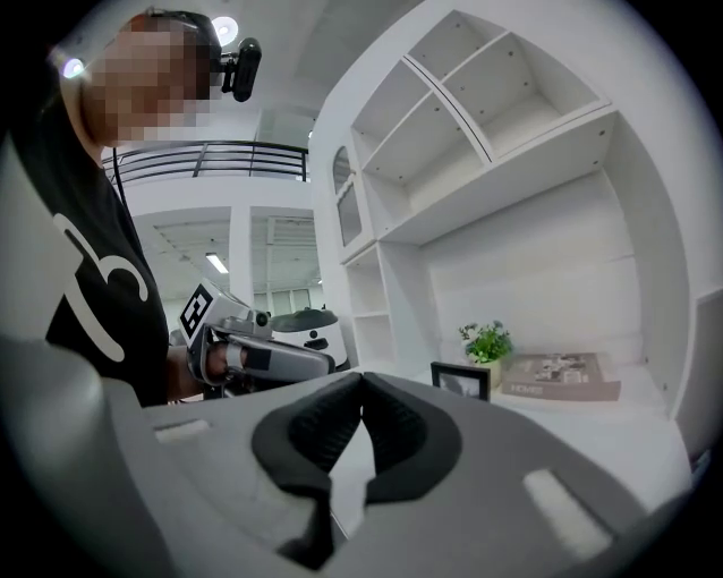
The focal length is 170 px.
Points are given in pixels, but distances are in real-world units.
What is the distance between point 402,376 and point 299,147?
3.37 m

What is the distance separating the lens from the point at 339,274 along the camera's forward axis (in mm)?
1511

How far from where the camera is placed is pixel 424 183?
66.1 centimetres

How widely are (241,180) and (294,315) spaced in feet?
6.14

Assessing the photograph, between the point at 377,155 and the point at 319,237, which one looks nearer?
the point at 377,155

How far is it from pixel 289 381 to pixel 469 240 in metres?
0.67

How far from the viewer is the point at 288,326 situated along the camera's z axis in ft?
3.36

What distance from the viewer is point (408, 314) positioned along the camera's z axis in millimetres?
607

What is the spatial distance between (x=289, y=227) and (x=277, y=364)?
115.93 inches

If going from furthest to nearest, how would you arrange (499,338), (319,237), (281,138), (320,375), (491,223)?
(281,138) > (319,237) > (491,223) > (499,338) > (320,375)

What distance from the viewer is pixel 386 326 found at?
34.49 inches

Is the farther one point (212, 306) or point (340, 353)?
point (340, 353)

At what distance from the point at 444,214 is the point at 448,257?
22.7 centimetres

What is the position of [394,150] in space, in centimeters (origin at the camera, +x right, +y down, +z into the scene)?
(12.6, -52.7, 53.8)

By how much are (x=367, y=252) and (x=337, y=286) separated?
0.95 metres

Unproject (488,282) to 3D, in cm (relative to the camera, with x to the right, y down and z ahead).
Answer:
(43.2, -2.1, 50.3)

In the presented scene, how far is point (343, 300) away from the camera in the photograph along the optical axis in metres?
1.45

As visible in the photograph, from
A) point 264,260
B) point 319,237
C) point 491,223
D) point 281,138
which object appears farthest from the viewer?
point 264,260

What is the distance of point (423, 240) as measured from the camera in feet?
2.20

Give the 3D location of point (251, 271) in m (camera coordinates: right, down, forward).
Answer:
(-1.155, -0.183, 1.607)

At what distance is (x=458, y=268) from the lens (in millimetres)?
600

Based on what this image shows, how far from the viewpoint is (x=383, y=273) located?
0.58m

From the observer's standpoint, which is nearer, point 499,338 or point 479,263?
point 499,338
